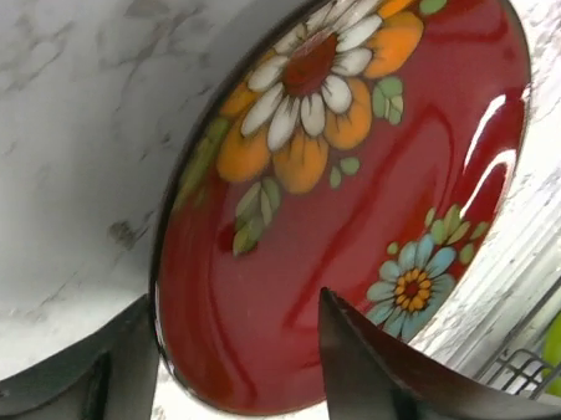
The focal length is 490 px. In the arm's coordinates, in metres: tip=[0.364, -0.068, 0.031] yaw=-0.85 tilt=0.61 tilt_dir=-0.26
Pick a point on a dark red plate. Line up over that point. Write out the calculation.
Dark red plate: at (346, 167)
Spot straight below the gripper: (225, 289)
Offset right in the picture ≈ 0.048 m
Offset up in the picture ≈ 0.031 m
Picture right, in the arm's axes = (cos(yaw), sin(yaw)) = (cos(-0.85), sin(-0.85)) = (0.660, -0.751)
Picture up, in the arm's axes = (-sin(yaw), cos(yaw)) = (0.751, 0.660)
Move = offset right × picture right + offset up × picture up = 0.048 × (0.660, -0.751) + 0.031 × (0.751, 0.660) = (0.055, -0.016) m
Target = tip + move = (0.364, -0.068) + (0.055, -0.016) = (0.419, -0.084) m
Length of the move = √(0.055² + (-0.016)²) = 0.057 m
Already lined up (within 0.02 m)? 0.057 ≥ 0.02, so no
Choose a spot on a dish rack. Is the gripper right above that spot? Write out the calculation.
Dish rack: at (518, 370)
Spot straight below the gripper: (225, 289)
Offset right in the picture ≈ 0.249 m
Offset up in the picture ≈ -0.180 m
Picture right, in the arm's axes = (cos(yaw), sin(yaw)) = (cos(-0.85), sin(-0.85)) = (0.660, -0.751)
Picture up, in the arm's axes = (-sin(yaw), cos(yaw)) = (0.751, 0.660)
Move = offset right × picture right + offset up × picture up = 0.249 × (0.660, -0.751) + (-0.180) × (0.751, 0.660) = (0.029, -0.306) m
Target = tip + move = (0.364, -0.068) + (0.029, -0.306) = (0.393, -0.374) m
Length of the move = √(0.029² + (-0.306)²) = 0.307 m
Lined up (within 0.02 m)? 0.307 ≥ 0.02, so no
